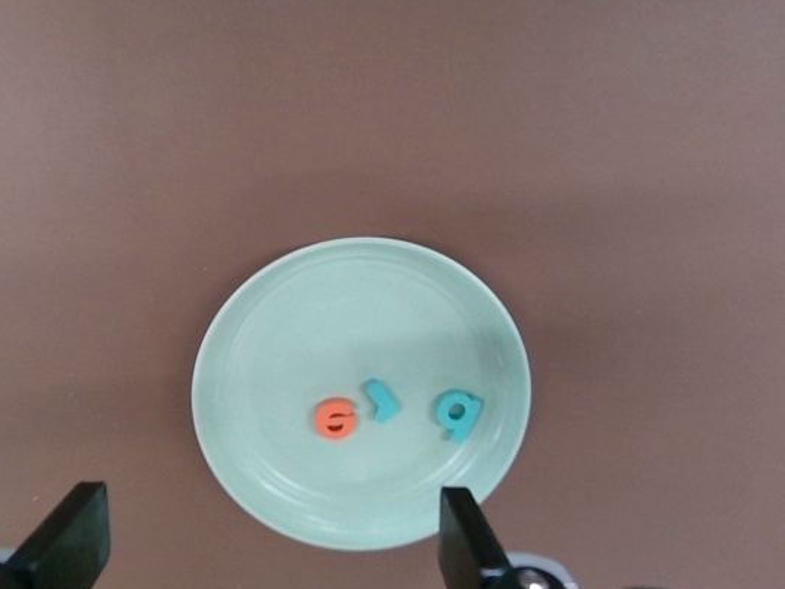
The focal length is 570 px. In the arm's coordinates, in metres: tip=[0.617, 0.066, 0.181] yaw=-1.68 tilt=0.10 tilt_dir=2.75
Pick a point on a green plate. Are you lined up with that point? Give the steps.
Green plate: at (284, 341)
Where the gripper would land: (304, 324)
Offset right in the picture ≈ -0.013 m
Offset up in the picture ≈ -0.010 m
Picture right, in the arm's axes = (cos(yaw), sin(yaw)) = (cos(-1.68), sin(-1.68)) = (-0.109, -0.994)
Picture up, in the arm's axes = (-sin(yaw), cos(yaw)) = (0.994, -0.109)
Move = offset right × picture right + offset up × picture up = -0.013 × (-0.109, -0.994) + (-0.010) × (0.994, -0.109) = (-0.009, 0.014) m
New position = tip + move = (0.617, 0.066) + (-0.009, 0.014) = (0.608, 0.080) m
Length of the move = √((-0.009)² + 0.014²) = 0.017 m
Lined up (within 0.02 m)? 0.017 < 0.02, so yes
